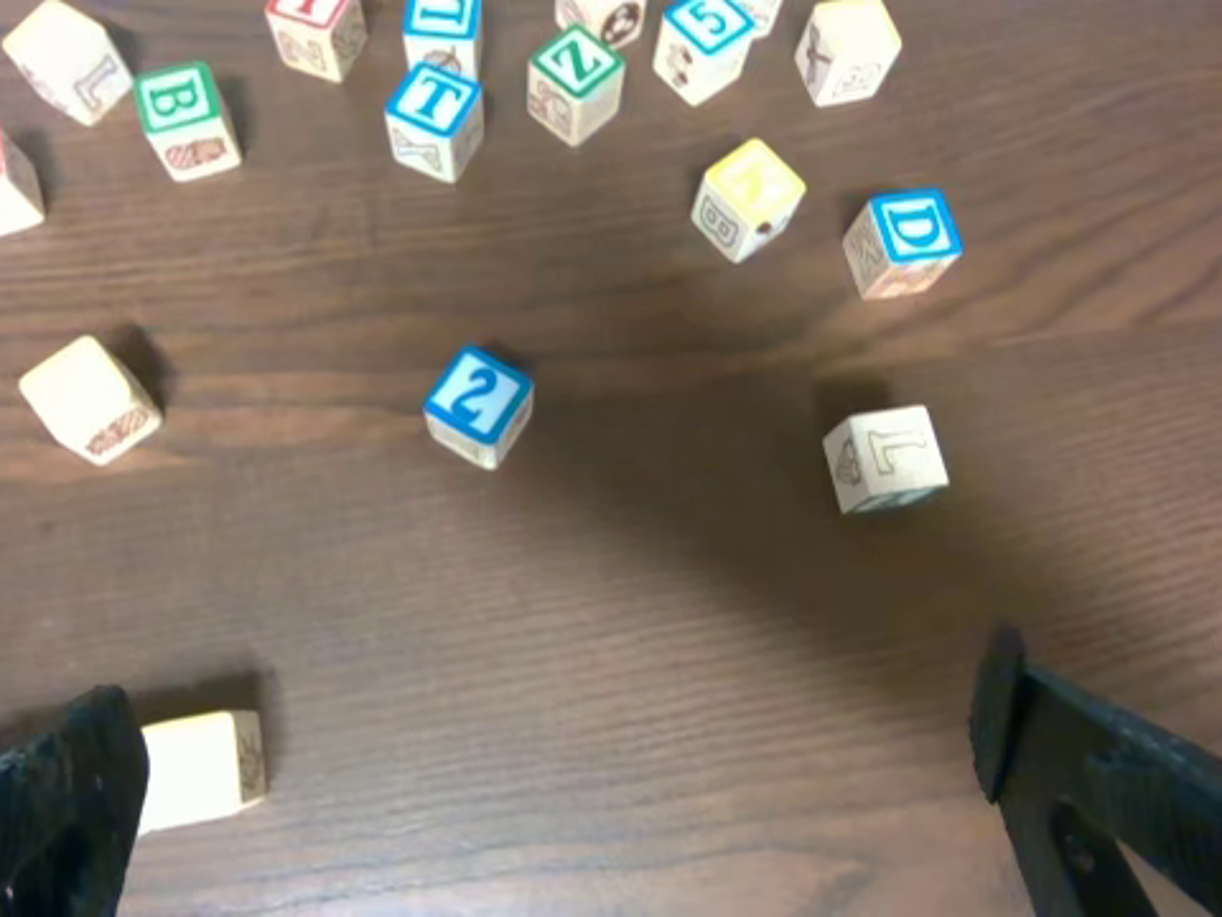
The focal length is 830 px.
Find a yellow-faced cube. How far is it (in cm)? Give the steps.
Position in the image: (752, 189)
Opposite edges: (708, 237), (783, 161)
Size in the image = sqrt((783 - 708)^2 + (237 - 161)^2) = 107 px
True size: about 4.1 cm
Distance = focal length * true size / size in the image = 830 * 4.1 / 107 = 31.8 cm
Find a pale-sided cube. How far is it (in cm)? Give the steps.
Position in the image: (889, 469)
Opposite edges: (833, 472), (939, 445)
Size in the image = sqrt((939 - 833)^2 + (472 - 445)^2) = 109 px
True size: about 3.8 cm
Distance = focal length * true size / size in the image = 830 * 3.8 / 109 = 28.9 cm
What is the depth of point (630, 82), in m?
0.374
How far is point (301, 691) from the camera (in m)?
0.290
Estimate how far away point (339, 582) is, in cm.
30.2
